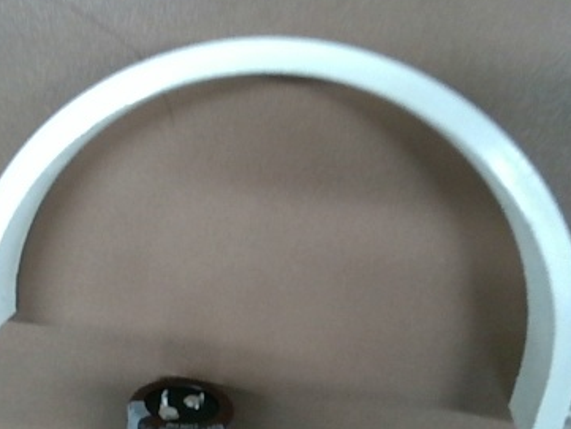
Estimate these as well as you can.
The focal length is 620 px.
Operator: Give me the depth of the spot located at 268,59. Use a full sentence.
Robot: The camera sees the spot located at 268,59 at a depth of 5.5 inches.
Operator: Compute the depth of point 424,423 in camera coordinates. Tell me briefly.
Robot: The camera sees point 424,423 at a depth of 7.3 inches.
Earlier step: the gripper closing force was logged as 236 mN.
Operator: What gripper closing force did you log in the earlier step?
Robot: The logged gripper closing force was 236 mN.
Operator: Please compute the straight-line distance between the spot located at 268,59 and point 484,19. Use a full sentence.
Robot: Measured in 3D, the distance from the spot located at 268,59 to point 484,19 is 2.3 inches.
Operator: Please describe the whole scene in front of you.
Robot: A large white arch curves across the view against plain brown surfaces, with soft shadows along its inner side. At the bottom edge, partly cut off, is a small round object with a dark brown rim and a black face. The image is somewhat blurry and nothing is being held in view.
Operator: Tell me if point 443,317 is beyond 10 inches from the camera.
Robot: no
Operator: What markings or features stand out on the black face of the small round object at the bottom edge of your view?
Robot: Two pale, irregular patches
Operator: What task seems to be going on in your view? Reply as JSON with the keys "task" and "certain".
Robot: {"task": "unclear; possibly handling or inspecting the small round object near a white arch", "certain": false}
